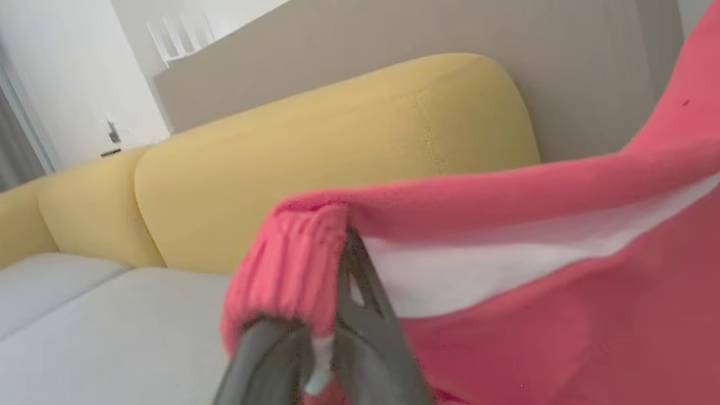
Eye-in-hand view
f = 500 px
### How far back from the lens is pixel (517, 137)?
85.0 cm

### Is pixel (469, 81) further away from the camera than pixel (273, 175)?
No

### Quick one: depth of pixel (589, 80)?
83.2 cm

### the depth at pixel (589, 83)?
83.3 cm

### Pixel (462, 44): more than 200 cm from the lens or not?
No

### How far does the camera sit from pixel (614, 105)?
82.5 cm

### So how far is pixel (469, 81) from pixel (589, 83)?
20.6 cm

